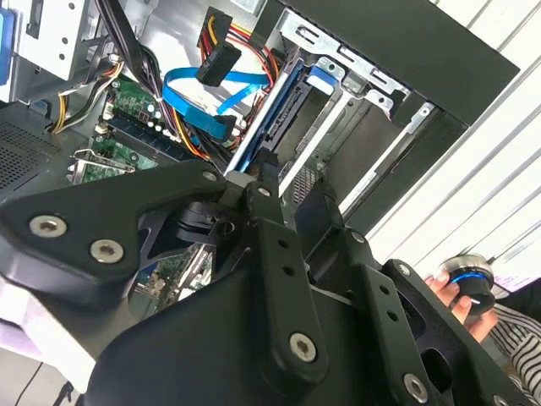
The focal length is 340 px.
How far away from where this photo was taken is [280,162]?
23.2 centimetres

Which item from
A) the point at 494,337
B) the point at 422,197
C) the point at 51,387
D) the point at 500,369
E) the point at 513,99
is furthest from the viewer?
the point at 51,387

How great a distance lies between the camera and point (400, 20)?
0.163 meters

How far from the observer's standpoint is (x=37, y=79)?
234 mm

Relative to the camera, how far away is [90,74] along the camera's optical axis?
0.932 feet

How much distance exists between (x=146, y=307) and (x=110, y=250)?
420mm

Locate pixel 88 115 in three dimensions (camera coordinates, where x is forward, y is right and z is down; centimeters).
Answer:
(38.3, -20.9, -9.8)

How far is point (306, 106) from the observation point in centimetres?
21.1

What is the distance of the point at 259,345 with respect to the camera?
0.067 metres

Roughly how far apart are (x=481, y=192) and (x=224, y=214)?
15.41 inches

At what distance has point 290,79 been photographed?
0.208m

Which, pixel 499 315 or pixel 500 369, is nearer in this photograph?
pixel 500 369

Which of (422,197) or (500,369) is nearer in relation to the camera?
(500,369)

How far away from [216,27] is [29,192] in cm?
25.6

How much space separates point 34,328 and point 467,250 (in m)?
0.494

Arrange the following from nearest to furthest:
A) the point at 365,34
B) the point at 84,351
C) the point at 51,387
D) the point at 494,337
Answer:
1. the point at 84,351
2. the point at 365,34
3. the point at 494,337
4. the point at 51,387

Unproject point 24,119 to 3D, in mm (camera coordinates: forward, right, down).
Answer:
(369, -273, -90)

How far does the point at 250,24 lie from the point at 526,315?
77.6 cm

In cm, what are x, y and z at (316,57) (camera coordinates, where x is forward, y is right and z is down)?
(19.1, 2.7, -8.2)

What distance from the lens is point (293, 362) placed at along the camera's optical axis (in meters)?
0.061

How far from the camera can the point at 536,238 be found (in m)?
0.425

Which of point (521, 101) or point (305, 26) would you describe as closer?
point (305, 26)
